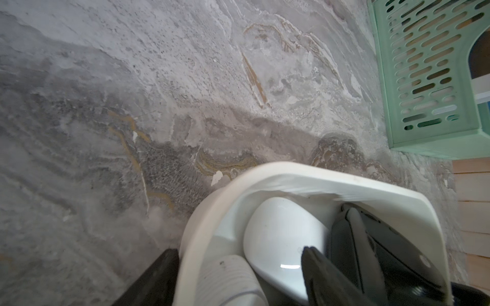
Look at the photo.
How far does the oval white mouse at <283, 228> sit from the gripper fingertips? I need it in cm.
4.6 centimeters
